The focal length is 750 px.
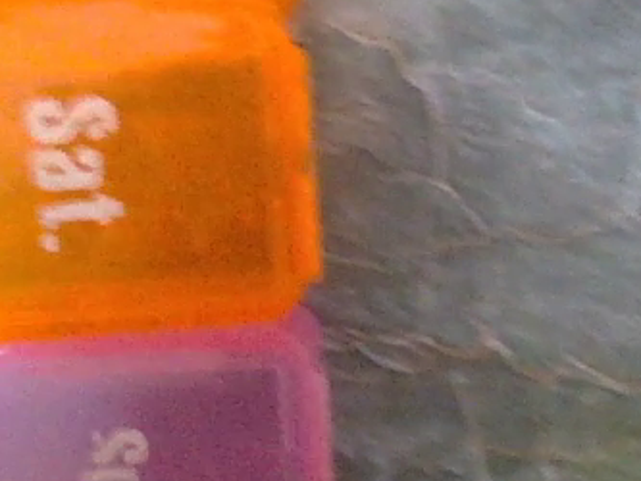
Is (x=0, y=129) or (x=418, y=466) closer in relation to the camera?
(x=0, y=129)

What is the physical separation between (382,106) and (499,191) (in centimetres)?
1.7

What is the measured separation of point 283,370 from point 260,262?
11 millimetres

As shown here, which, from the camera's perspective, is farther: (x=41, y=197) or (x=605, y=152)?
(x=605, y=152)

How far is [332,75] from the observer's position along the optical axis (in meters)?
0.09

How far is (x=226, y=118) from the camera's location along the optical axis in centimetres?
6.7

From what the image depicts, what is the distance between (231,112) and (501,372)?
47 mm

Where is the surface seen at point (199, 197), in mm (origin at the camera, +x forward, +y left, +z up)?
(67, 11, 4)

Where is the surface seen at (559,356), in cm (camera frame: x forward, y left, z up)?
(9.0, -2.9, -1.4)

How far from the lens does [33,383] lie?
71mm

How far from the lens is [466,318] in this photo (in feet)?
0.30

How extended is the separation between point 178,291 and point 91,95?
19mm

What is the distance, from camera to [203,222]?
6.7 cm

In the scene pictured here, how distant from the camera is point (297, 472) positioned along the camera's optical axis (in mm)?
71

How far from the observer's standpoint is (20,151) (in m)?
0.07

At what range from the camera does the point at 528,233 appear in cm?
8.9

